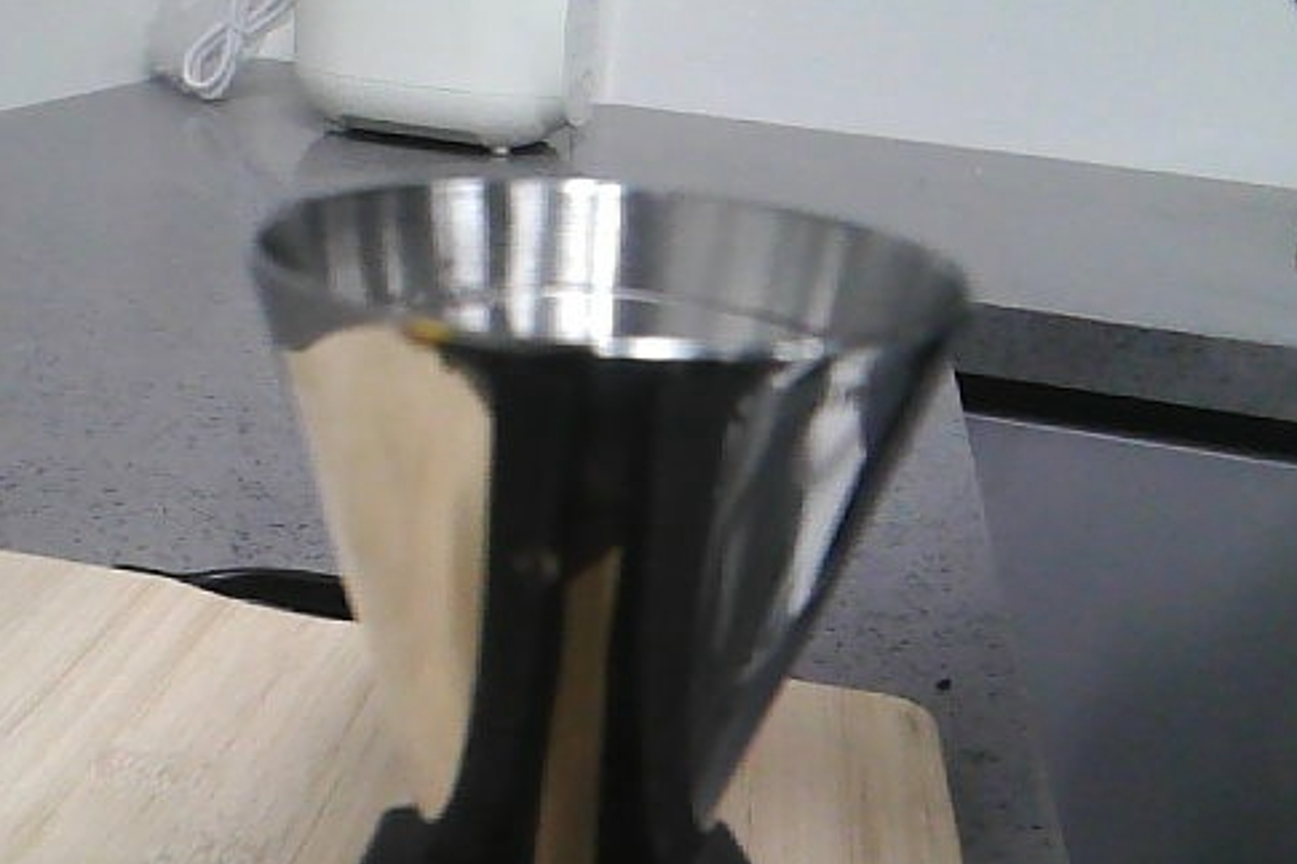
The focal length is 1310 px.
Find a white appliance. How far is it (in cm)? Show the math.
Location: (434, 41)
Edge pixels: (298, 48), (595, 48)
Span in pixels = 595 - 298 = 297 px
True span: about 21.1 cm
Depth = focal length * true span / span in pixels = 1310 * 21.1 / 297 = 93.1 cm
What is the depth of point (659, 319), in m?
0.111
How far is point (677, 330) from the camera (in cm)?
11.2
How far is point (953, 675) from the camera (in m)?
0.342
